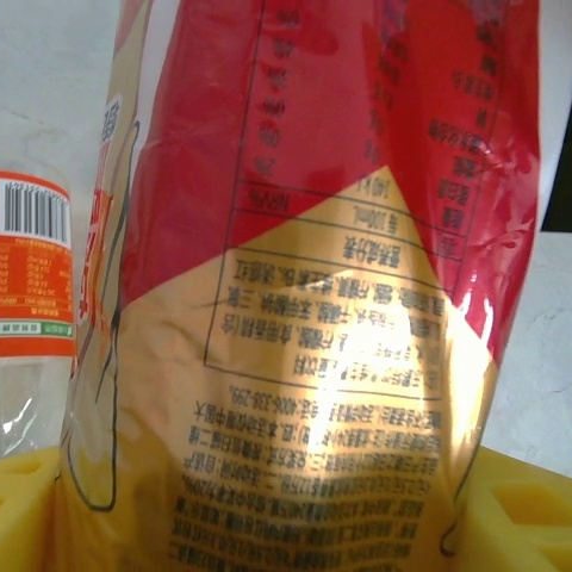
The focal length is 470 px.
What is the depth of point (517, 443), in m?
0.373
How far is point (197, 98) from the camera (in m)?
0.056
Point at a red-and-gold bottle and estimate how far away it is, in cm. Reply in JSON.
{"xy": [322, 274], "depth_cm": 5.3}
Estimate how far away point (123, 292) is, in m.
0.061
